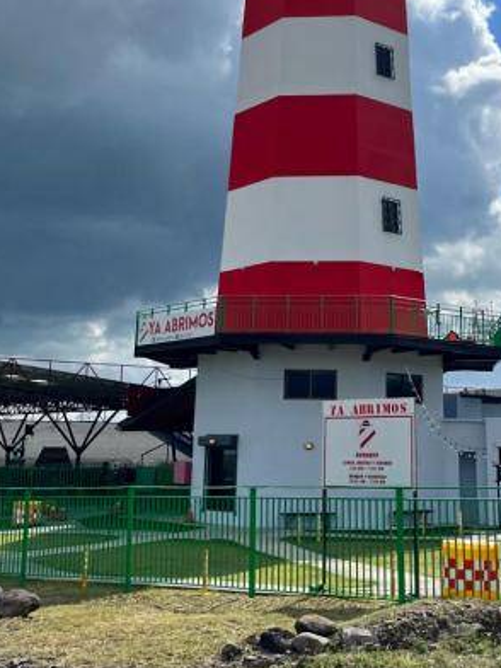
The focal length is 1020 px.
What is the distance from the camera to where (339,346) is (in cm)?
2903

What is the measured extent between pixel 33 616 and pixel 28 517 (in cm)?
454

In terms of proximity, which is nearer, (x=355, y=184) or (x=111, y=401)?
(x=355, y=184)

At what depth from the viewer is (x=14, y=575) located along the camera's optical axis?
21698 mm

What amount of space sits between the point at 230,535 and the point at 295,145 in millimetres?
12612

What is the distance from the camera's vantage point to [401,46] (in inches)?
1224

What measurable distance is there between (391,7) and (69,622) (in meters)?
21.9

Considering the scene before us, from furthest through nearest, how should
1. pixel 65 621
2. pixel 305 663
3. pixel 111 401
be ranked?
pixel 111 401, pixel 65 621, pixel 305 663

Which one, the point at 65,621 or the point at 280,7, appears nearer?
the point at 65,621

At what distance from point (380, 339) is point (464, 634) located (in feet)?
52.0

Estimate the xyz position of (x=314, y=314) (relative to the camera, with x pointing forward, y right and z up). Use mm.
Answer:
(28268, 1780, 557)

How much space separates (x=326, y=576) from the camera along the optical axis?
59.6 ft

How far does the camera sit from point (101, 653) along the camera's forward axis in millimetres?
13977

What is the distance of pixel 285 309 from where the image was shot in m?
28.4

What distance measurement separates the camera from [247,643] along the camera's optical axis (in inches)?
520

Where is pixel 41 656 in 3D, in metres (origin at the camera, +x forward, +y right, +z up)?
(14.18, -2.72, -4.20)

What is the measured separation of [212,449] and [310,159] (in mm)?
9004

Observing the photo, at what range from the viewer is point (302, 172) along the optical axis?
2919 cm

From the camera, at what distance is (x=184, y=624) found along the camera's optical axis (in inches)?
609

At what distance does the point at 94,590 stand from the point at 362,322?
11557mm

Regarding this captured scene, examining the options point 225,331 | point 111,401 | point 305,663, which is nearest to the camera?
point 305,663

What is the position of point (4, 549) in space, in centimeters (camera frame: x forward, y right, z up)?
(2219, -508, -442)
